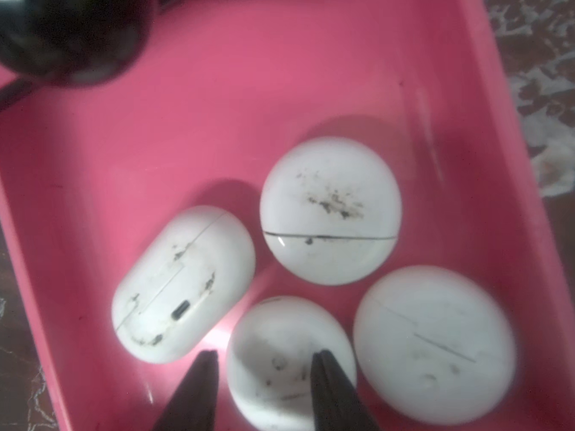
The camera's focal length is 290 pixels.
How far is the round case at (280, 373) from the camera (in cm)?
10.0
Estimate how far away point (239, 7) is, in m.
0.120
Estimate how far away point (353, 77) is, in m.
0.112
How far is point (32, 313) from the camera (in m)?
0.110
